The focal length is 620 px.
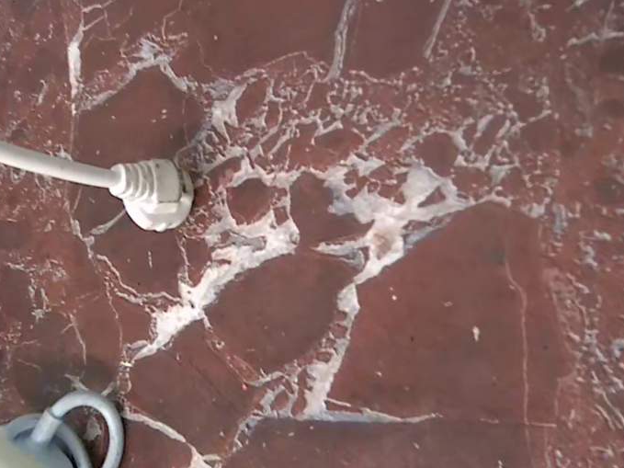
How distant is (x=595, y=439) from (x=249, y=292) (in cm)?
14.1

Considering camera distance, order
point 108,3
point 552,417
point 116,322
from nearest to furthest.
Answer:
point 552,417, point 116,322, point 108,3

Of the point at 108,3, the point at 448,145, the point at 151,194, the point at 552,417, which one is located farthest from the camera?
the point at 108,3

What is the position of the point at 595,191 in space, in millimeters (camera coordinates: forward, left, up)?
(235, -94, 14)

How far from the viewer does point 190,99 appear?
1.036ft

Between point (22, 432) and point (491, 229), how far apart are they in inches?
9.40

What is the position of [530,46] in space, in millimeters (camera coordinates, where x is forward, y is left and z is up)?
(247, -78, 66)

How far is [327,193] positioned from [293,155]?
0.024 metres

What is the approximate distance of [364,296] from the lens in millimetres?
267

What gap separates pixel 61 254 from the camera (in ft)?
1.145

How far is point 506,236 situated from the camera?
0.807 feet

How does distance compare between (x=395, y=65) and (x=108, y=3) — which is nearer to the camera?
(x=395, y=65)

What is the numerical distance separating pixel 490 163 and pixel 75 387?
0.241 meters

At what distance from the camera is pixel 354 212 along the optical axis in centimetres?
27.2

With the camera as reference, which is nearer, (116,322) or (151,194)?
(151,194)

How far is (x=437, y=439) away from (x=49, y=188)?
0.830 ft

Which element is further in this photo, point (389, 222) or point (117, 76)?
point (117, 76)

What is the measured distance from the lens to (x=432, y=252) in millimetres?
257

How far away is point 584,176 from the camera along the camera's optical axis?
0.237 metres

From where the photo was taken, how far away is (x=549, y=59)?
0.800ft

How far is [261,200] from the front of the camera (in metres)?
0.292

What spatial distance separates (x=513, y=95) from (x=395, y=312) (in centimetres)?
8.9

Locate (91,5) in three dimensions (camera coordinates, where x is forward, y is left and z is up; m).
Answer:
(0.355, 0.136, 0.131)
